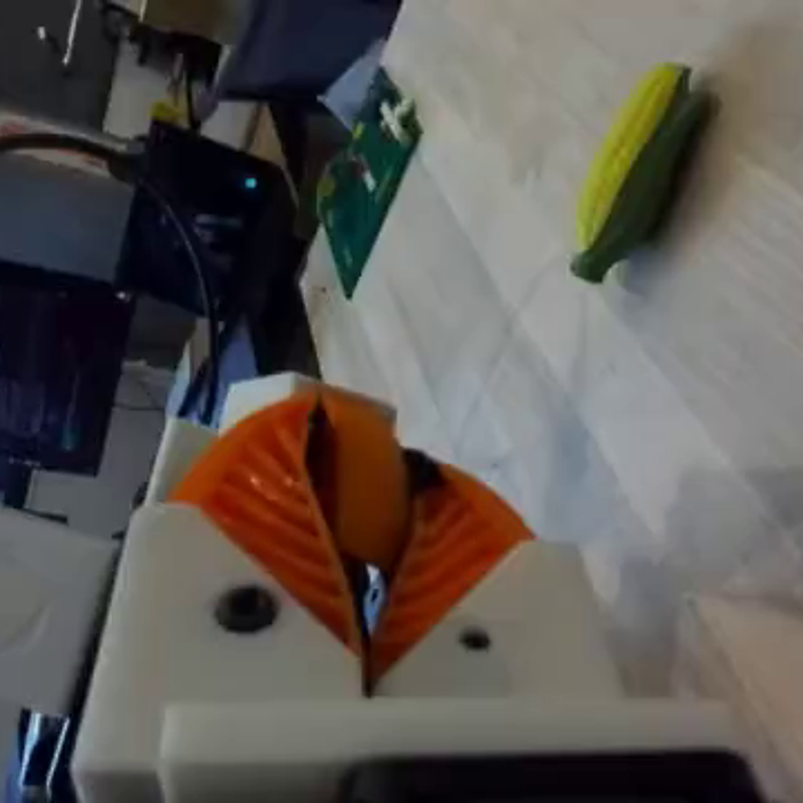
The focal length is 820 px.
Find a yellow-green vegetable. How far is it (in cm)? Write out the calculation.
Position in the image: (636, 155)
Opposite edges: (591, 281), (681, 65)
Apparent size = √((681 − 591)² + (281 − 65)²) = 234 px
True size ≈ 9.1 cm
Distance = focal length × true size / apparent size = 820 × 9.1 / 234 = 31.9 cm
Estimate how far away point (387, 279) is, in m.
0.641
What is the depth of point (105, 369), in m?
1.955
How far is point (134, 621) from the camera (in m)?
0.139
